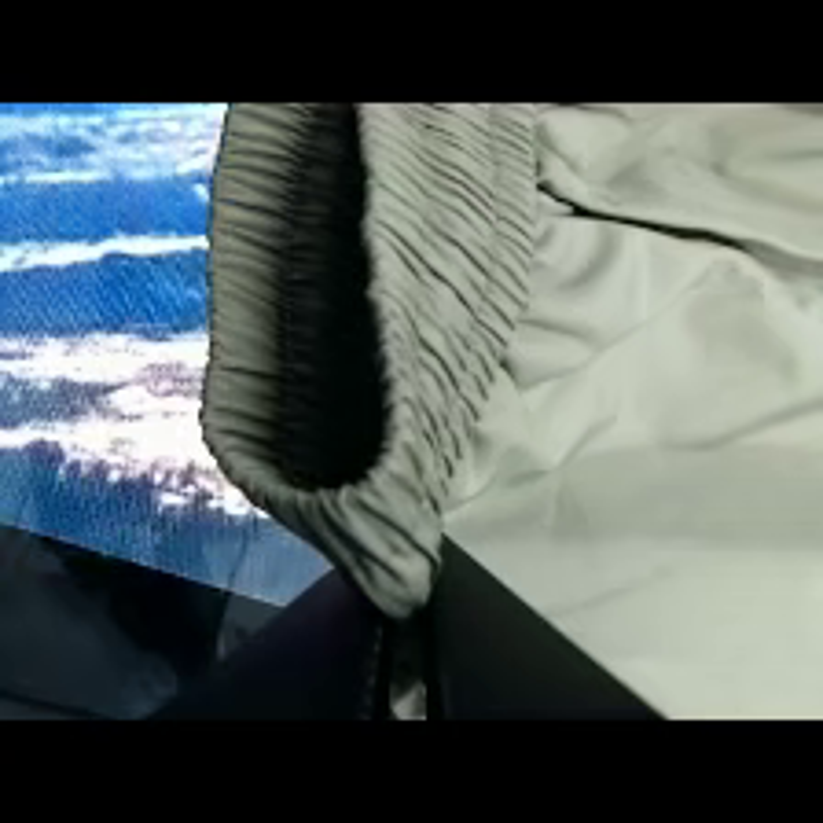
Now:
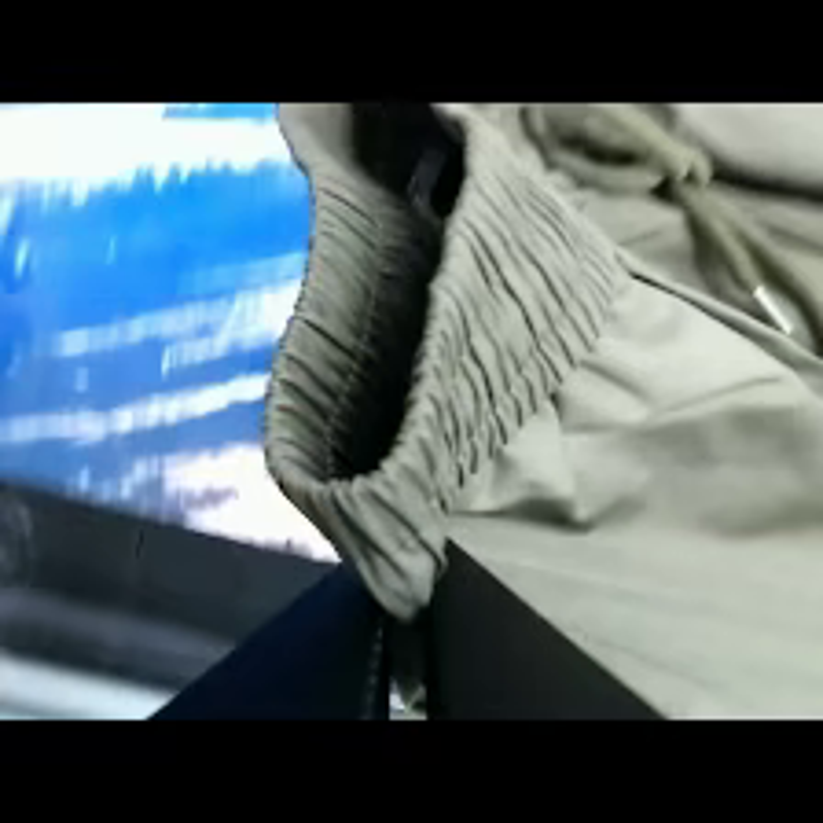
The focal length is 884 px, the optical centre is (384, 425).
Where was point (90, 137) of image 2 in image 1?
out of view
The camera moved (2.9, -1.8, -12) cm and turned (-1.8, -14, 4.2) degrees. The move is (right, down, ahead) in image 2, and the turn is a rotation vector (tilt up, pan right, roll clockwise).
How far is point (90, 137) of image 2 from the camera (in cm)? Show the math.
In image 1: out of view, so can't triangulate
Depth by eye ≈ 30.6 cm
